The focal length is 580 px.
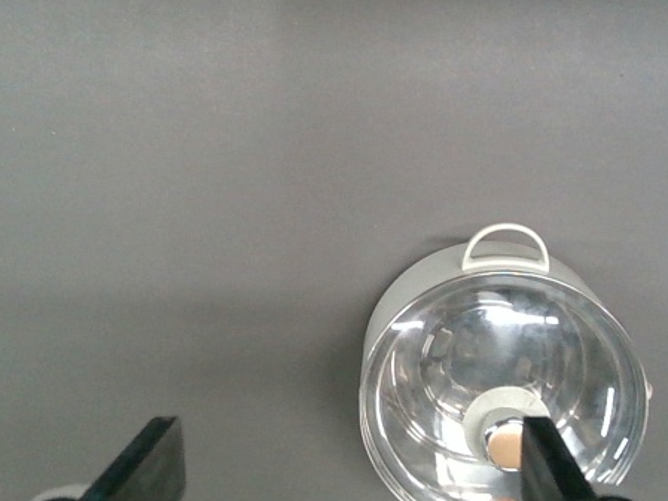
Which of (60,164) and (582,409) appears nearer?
(582,409)

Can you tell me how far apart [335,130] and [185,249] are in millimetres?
202

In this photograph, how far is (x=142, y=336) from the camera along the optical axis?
0.65 m

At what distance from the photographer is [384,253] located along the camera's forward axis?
59.6cm

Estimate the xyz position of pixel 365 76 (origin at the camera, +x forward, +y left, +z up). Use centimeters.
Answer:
(56.4, -3.1, 17.2)

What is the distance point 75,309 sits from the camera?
0.65m

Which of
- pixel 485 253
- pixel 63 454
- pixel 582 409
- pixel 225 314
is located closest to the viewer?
pixel 485 253

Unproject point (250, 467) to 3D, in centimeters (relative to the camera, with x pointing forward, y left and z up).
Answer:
(66.2, 9.3, -24.4)

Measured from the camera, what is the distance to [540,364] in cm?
56.9

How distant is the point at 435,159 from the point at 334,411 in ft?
0.96

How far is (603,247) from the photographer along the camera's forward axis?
1.866 feet

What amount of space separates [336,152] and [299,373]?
0.24 metres

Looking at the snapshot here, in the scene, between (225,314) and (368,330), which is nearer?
(368,330)

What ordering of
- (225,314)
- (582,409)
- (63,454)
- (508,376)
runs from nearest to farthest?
(582,409)
(508,376)
(225,314)
(63,454)

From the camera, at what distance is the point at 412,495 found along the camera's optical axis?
491 millimetres

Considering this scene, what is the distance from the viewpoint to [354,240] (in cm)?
59.7

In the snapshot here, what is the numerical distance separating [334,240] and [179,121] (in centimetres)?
19.8

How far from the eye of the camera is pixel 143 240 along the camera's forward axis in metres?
0.62

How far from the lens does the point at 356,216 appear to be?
1.942 ft

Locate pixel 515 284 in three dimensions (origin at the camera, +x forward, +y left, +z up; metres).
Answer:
(0.465, -0.150, -0.028)

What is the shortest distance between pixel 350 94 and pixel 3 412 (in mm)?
528

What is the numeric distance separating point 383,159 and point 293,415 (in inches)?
11.65
